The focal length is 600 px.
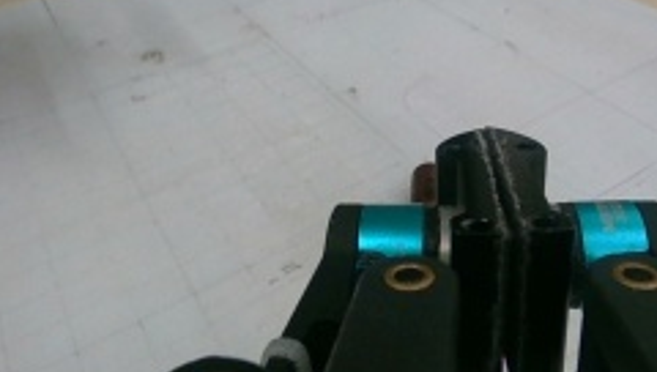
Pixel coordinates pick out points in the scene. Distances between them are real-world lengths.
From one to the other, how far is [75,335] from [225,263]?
64 mm

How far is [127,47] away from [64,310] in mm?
246

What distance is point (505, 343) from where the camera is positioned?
7.9 cm

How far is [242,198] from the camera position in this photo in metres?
0.312

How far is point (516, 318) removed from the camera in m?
0.076

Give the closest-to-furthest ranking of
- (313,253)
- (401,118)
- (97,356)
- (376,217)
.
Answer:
(376,217) → (97,356) → (313,253) → (401,118)

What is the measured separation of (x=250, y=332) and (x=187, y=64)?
241 mm

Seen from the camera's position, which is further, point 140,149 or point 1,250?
point 140,149

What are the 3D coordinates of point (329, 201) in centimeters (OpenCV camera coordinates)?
(0.2, 0.7, 30.1)

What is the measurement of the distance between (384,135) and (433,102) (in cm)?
4.3

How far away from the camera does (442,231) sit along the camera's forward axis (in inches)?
3.25

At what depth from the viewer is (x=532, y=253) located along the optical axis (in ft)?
0.237

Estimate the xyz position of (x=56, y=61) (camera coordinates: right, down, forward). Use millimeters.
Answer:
(-191, -90, 455)

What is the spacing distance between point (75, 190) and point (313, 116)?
13.2 cm

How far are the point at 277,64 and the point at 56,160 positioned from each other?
0.146m

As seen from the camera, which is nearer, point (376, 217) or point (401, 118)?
point (376, 217)

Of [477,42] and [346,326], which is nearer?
[346,326]

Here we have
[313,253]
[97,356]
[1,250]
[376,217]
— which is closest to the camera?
[376,217]

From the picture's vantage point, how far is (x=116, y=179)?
1.110ft

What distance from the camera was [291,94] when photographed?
1.253 feet

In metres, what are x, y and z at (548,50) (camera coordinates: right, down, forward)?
(0.149, -0.092, 0.383)

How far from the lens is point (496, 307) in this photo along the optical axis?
76 mm

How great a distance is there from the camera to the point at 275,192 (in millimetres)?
312
